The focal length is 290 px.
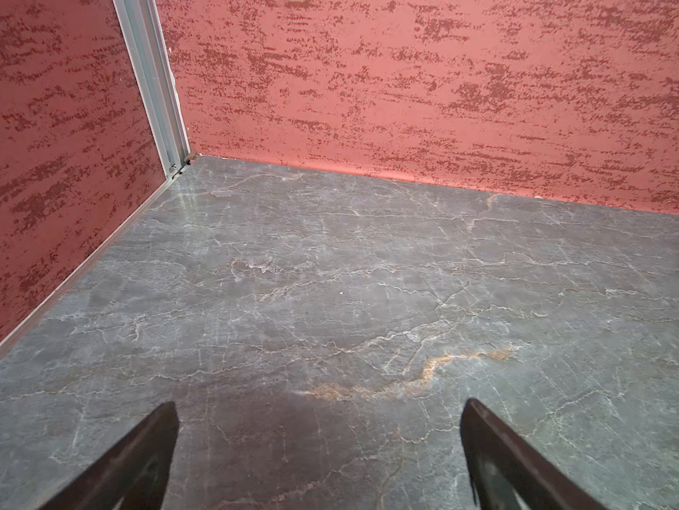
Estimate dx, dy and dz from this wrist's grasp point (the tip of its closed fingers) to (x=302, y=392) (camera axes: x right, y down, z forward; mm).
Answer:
(-18, 38, 103)

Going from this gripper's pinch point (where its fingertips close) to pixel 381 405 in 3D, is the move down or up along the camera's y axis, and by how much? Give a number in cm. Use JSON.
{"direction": "down", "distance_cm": 4.5}

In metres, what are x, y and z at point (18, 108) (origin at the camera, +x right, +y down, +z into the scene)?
(-0.281, -0.119, 0.228)

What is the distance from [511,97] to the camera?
375 millimetres

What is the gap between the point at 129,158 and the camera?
36.1cm

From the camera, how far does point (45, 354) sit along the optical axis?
19.1cm

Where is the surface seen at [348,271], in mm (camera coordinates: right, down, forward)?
(8, 16, 284)

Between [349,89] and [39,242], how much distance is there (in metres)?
0.383

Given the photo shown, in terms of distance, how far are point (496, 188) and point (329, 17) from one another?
323mm

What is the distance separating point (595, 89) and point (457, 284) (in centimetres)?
29.4

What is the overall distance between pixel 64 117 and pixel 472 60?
0.452 m

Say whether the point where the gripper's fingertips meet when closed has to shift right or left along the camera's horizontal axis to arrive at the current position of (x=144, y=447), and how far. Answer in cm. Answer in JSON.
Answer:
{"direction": "left", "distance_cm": 4.5}

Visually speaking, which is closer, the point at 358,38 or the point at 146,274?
the point at 146,274

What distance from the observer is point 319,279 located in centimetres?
27.2

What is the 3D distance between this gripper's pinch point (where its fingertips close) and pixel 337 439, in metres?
0.103

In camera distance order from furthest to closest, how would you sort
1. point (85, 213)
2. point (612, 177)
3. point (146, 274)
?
point (612, 177) → point (85, 213) → point (146, 274)

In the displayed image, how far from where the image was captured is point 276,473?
6.42 inches

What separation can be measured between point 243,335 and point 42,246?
0.761 feet

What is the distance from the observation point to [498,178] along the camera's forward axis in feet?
1.459

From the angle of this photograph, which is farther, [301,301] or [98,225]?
[98,225]

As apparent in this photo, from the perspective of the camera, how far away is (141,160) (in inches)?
14.99

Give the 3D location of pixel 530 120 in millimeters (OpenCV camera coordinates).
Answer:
(246, -162, 391)

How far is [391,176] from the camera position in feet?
1.446

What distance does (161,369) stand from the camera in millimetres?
195

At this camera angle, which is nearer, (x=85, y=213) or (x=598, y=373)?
(x=598, y=373)

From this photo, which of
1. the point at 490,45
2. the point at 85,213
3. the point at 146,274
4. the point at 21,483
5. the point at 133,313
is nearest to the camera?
the point at 21,483

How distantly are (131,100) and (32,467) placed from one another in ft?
1.230
